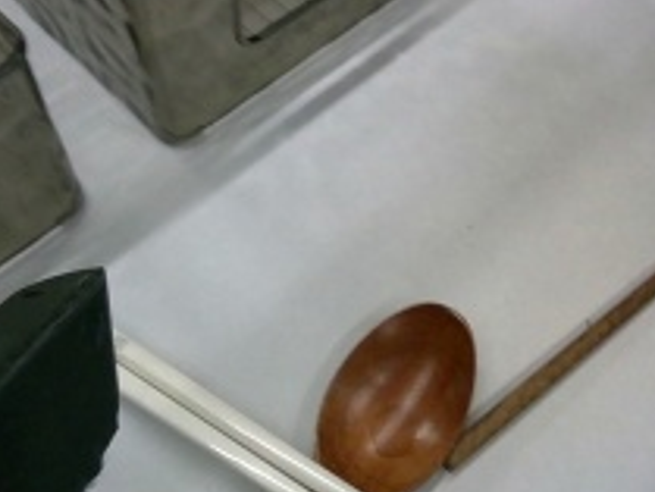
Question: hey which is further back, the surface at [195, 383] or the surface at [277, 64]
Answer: surface at [277, 64]

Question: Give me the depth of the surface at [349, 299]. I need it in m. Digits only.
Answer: 0.233

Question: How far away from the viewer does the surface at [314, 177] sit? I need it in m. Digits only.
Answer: 0.256

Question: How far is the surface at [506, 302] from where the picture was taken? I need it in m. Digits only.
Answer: 0.236

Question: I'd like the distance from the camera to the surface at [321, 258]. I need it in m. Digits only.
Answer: 0.240

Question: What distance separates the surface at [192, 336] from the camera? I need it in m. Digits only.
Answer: 0.224

